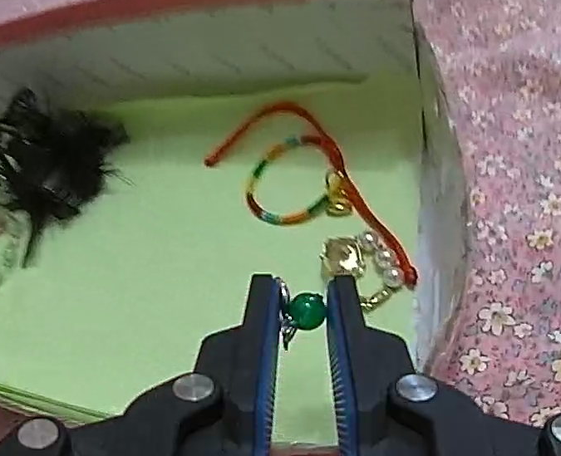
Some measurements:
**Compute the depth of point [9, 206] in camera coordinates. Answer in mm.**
259 millimeters from the camera.

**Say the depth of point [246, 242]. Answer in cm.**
Somewhere near 21.3 centimeters.

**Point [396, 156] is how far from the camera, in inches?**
The camera is 8.6 inches from point [396, 156].

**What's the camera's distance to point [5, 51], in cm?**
I'd say 23.4 centimeters.

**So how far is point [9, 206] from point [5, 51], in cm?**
They're about 8.6 centimeters apart.

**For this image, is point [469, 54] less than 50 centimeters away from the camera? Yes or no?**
Yes.

